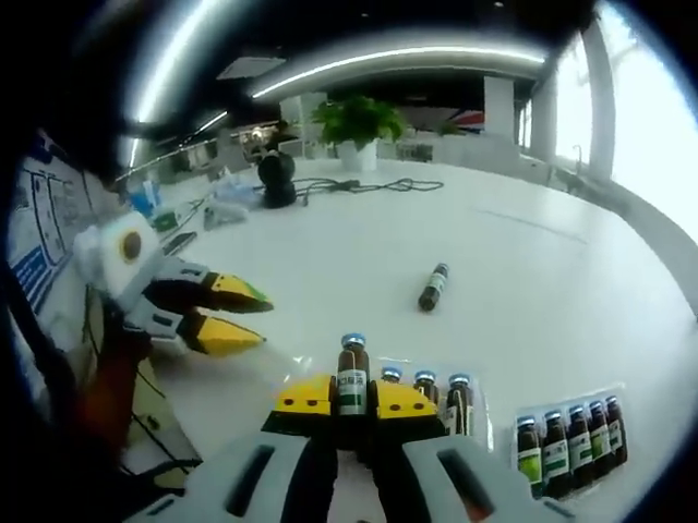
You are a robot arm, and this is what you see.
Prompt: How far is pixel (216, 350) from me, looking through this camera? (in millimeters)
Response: Roughly 134 millimeters.

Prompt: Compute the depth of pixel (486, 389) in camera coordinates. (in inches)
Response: Approximately 5.4 inches.

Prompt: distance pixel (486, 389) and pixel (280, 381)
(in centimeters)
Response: My estimate is 16.0 centimeters.

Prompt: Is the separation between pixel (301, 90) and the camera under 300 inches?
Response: Yes.

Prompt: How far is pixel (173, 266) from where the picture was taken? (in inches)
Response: It's 6.6 inches away.

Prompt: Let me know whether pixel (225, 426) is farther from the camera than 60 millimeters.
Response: Yes.

